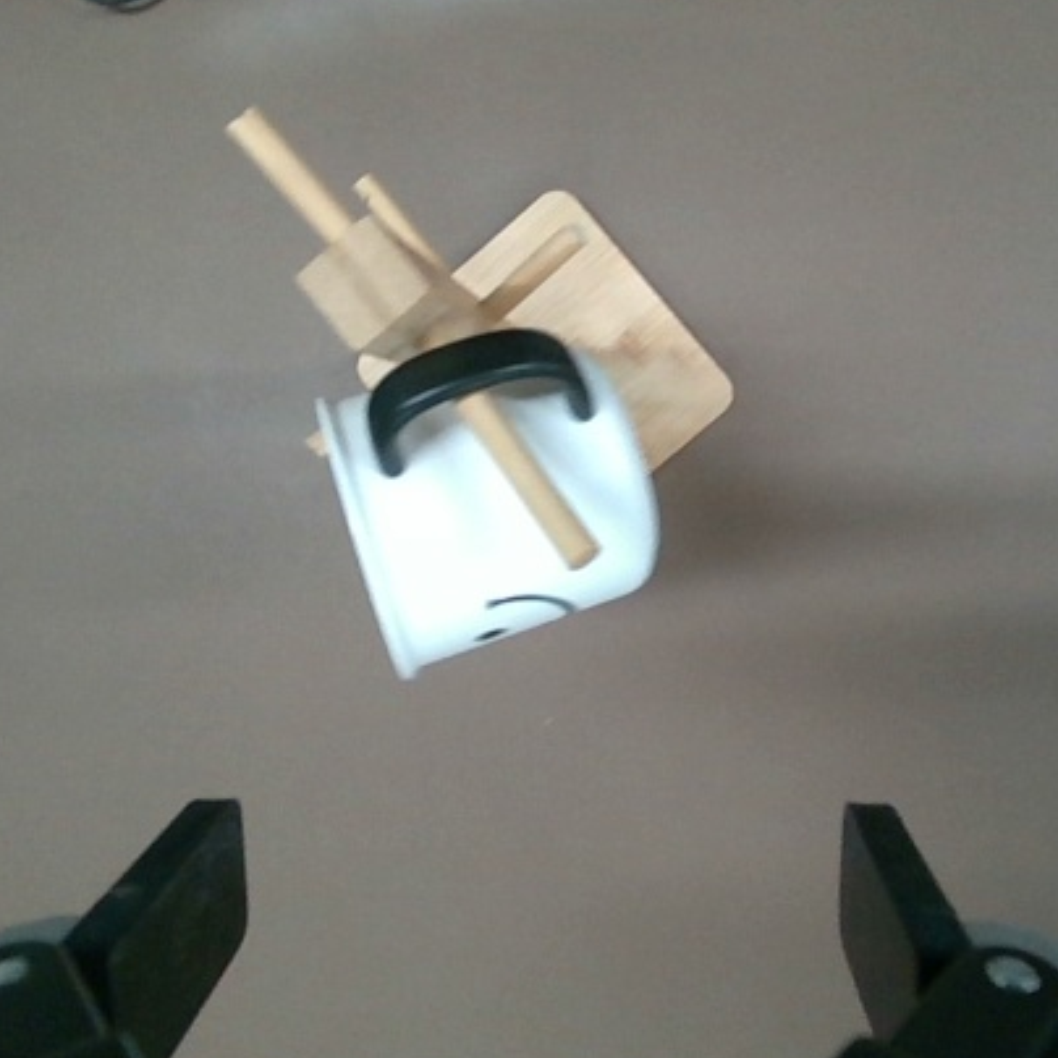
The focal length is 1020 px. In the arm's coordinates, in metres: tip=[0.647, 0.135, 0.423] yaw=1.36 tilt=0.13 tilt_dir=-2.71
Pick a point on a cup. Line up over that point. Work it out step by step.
Cup: pixel (462, 569)
Spot straight below the gripper: (652, 596)
Error right in the image ≈ -0.044 m
Error up in the image ≈ 0.038 m
Image right, in the arm's axes = (cos(yaw), sin(yaw)) = (cos(1.36), sin(1.36)) = (0.209, 0.978)
Image up, in the arm's axes = (-sin(yaw), cos(yaw)) = (-0.978, 0.209)
Move = error right * image right + error up * image up = -0.044 * (0.209, 0.978) + 0.038 * (-0.978, 0.209) = (-0.046, -0.035) m
Goal = tip + move = (0.647, 0.135) + (-0.046, -0.035) = (0.601, 0.100) m
Distance to move = sqrt((-0.046)^2 + (-0.035)^2) = 0.058 m
Lined up before moving (within 0.02 m)? 0.058 >= 0.02, so no
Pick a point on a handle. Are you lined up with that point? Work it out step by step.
Handle: pixel (485, 360)
Spot straight below the gripper: (652, 596)
Error right in the image ≈ -0.029 m
Error up in the image ≈ 0.095 m
Image right, in the arm's axes = (cos(yaw), sin(yaw)) = (cos(1.36), sin(1.36)) = (0.209, 0.978)
Image up, in the arm's axes = (-sin(yaw), cos(yaw)) = (-0.978, 0.209)
Move = error right * image right + error up * image up = -0.029 * (0.209, 0.978) + 0.095 * (-0.978, 0.209) = (-0.099, -0.009) m
Goal = tip + move = (0.647, 0.135) + (-0.099, -0.009) = (0.548, 0.126) m
Distance to move = sqrt((-0.099)^2 + (-0.009)^2) = 0.099 m
Lined up (within 0.02 m)? 0.099 >= 0.02, so no
